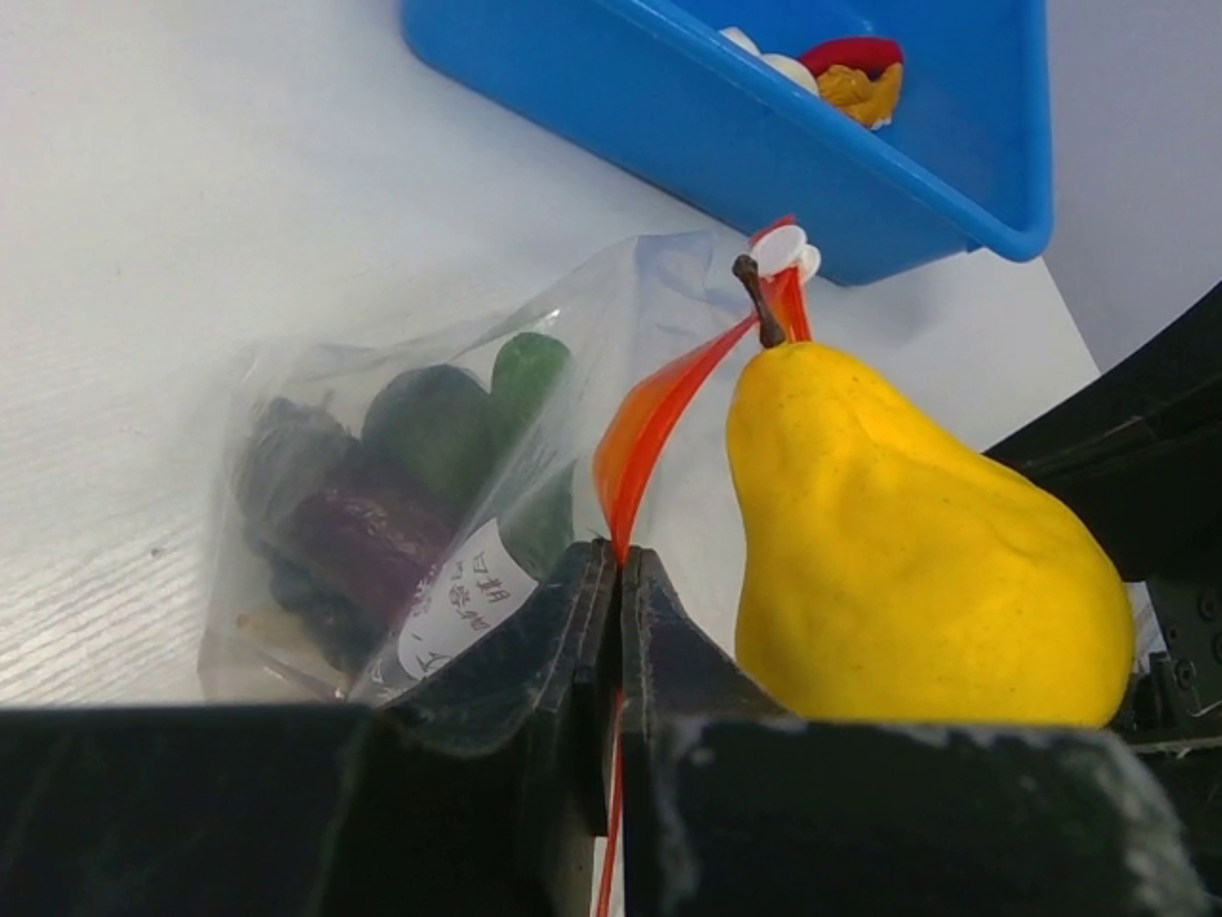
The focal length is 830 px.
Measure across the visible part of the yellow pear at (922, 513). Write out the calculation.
True size: about 6.0 cm
Edges: (742, 507), (1078, 519)
Size in pixels = sqrt((1078 - 742)^2 + (519 - 507)^2) = 336 px
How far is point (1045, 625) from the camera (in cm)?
13.2
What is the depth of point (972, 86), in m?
0.550
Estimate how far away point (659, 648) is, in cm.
9.6
